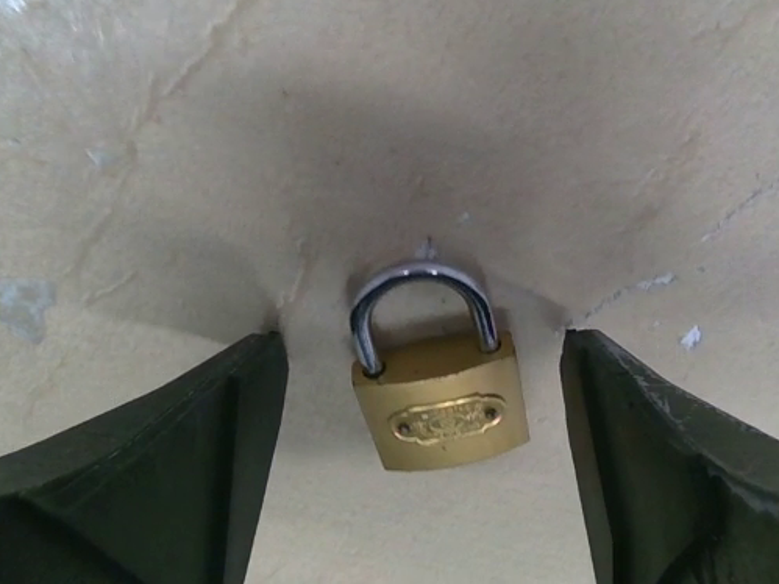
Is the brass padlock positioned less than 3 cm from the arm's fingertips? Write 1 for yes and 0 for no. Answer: 1
